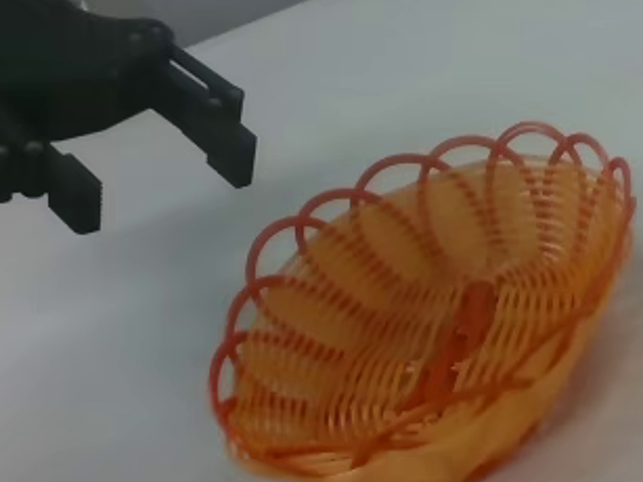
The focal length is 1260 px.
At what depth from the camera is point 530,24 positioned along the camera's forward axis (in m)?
0.73

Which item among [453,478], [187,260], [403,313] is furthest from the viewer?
[187,260]

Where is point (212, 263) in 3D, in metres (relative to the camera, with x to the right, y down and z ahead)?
(-0.049, 0.010, 0.590)

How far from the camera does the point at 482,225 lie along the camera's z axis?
48.5 centimetres

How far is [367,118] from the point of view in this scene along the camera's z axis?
2.235 ft

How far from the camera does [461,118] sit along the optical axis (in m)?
0.64

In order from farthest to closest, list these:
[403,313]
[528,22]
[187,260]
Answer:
[528,22], [187,260], [403,313]

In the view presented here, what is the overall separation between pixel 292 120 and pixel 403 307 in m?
0.26

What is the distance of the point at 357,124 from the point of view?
0.68m

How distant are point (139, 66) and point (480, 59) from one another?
0.30 meters

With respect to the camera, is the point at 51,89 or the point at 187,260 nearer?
the point at 51,89

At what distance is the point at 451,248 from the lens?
48.7 centimetres

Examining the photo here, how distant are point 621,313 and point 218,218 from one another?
0.24 metres

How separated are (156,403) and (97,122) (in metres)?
0.11

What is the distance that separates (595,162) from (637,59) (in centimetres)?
11.2

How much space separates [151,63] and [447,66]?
290 millimetres

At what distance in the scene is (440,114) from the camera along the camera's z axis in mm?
656

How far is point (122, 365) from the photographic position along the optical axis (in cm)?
53.1

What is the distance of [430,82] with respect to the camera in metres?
0.70

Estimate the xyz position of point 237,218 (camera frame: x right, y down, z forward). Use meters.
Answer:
(-0.040, -0.011, 0.623)

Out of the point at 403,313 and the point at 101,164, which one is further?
the point at 101,164

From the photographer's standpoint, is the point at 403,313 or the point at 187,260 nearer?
the point at 403,313

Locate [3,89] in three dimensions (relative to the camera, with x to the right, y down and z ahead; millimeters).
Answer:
(-103, -49, 434)
